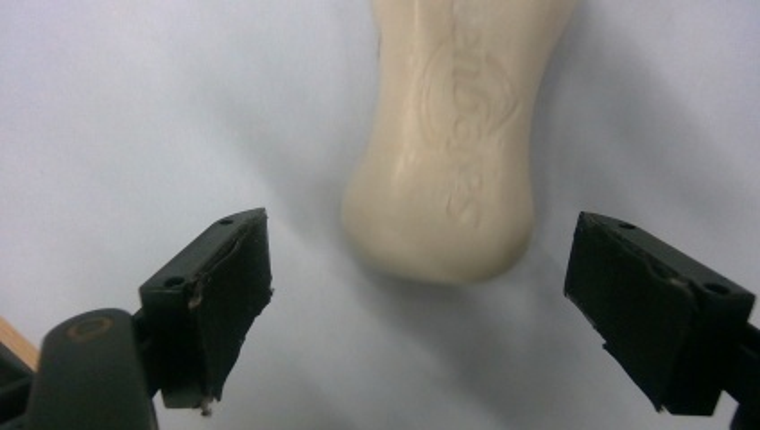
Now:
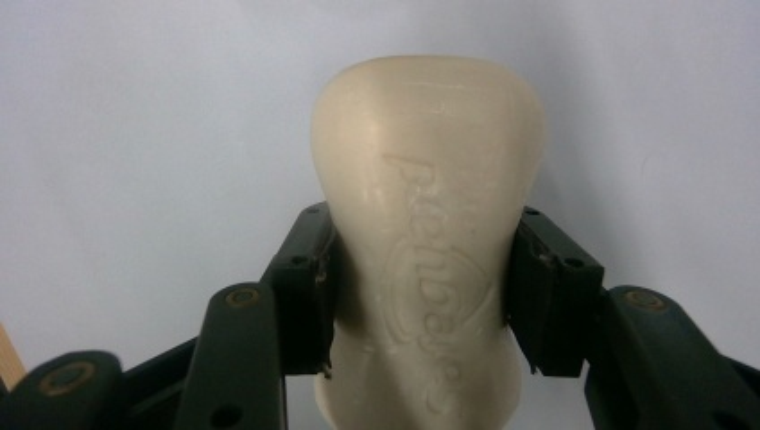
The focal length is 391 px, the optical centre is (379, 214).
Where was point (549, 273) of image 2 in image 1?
on the gripper
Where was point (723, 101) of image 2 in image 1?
out of view
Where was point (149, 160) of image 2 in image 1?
[47, 34]
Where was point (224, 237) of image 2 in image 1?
[174, 100]
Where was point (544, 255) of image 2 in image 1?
on the gripper
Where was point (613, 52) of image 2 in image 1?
out of view
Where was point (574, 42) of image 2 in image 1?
out of view
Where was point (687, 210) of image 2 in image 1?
out of view
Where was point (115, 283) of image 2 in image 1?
[78, 205]
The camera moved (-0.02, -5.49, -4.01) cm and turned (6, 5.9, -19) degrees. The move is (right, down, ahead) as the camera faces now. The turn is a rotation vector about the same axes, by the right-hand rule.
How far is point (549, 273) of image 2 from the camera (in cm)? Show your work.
Same point in image 1: it moves with the camera, so can't triangulate
Depth ≈ 7.1 cm
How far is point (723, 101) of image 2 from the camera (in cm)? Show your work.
Same point in image 1: out of view, so can't triangulate
Depth ≈ 16.0 cm
